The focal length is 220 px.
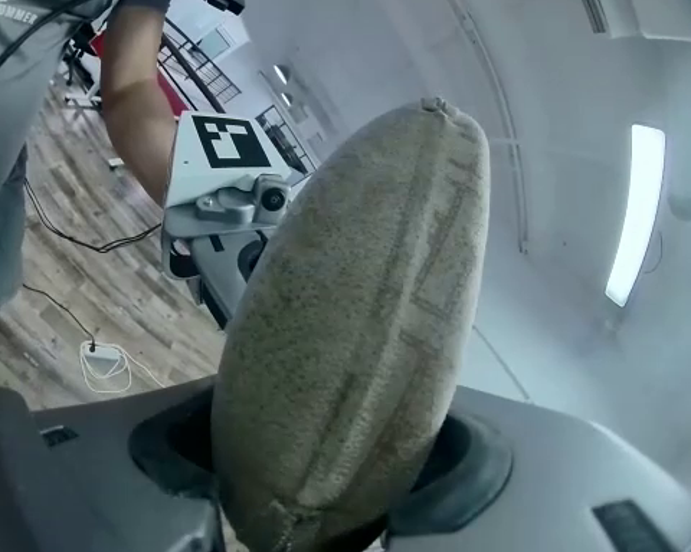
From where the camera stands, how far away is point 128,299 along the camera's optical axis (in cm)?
101.4

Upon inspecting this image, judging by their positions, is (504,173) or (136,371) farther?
(504,173)

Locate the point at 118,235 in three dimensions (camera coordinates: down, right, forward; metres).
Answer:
(-0.304, -1.676, 1.094)

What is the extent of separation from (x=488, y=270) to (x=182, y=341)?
3.565 meters

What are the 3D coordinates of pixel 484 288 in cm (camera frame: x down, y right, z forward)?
(16.5, 183.0, 267.5)

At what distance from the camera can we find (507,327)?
2.180 m

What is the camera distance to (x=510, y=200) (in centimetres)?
266.7

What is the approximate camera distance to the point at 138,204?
140.1 centimetres

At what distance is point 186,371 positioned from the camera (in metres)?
1.199

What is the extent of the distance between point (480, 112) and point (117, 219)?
397.4 cm

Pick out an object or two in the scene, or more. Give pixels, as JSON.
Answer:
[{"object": "tan oval fabric case", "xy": [353, 341]}]

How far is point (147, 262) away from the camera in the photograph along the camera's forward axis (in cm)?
129.2

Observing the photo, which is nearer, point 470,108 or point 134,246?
point 134,246

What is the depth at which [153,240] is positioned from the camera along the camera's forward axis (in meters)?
1.431

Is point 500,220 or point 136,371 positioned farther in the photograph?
point 500,220

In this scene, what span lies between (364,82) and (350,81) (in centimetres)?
43.7

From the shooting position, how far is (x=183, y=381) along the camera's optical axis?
44.69 inches

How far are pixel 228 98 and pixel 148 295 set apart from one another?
268.78 inches
